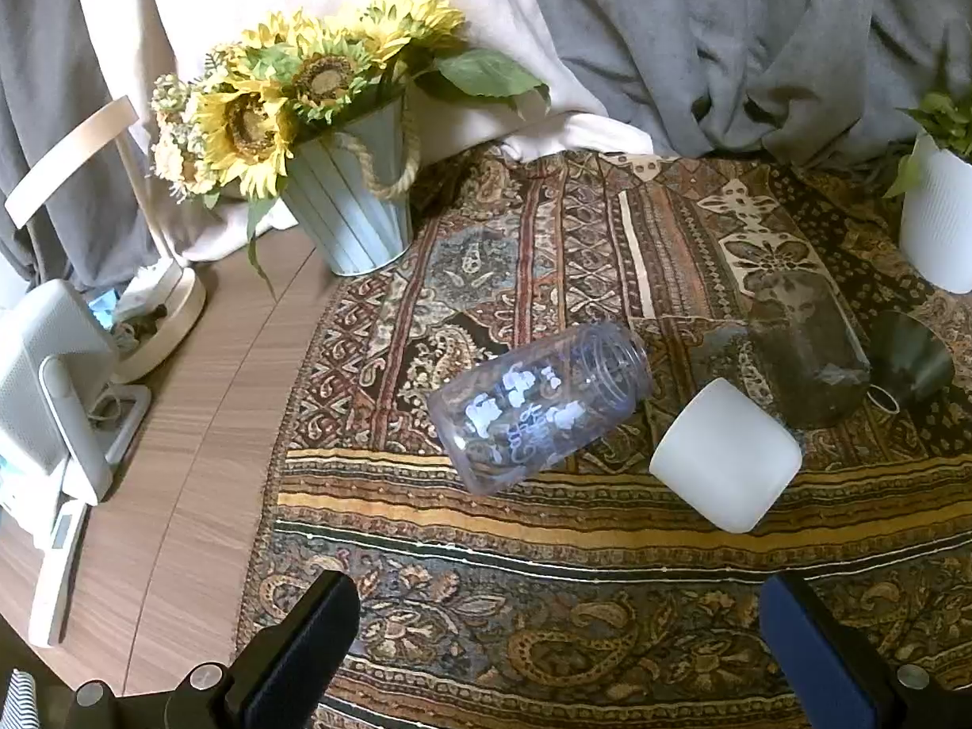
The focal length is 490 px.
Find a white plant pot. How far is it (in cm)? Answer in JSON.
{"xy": [945, 206], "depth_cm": 31.2}
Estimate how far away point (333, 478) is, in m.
0.309
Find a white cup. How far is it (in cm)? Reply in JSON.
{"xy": [725, 457], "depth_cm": 23.3}
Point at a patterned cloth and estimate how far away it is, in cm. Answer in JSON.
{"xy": [557, 711], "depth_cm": 22.0}
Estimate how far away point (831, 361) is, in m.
0.257
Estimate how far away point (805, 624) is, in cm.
8.3
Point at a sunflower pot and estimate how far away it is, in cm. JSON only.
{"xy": [359, 232], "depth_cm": 39.9}
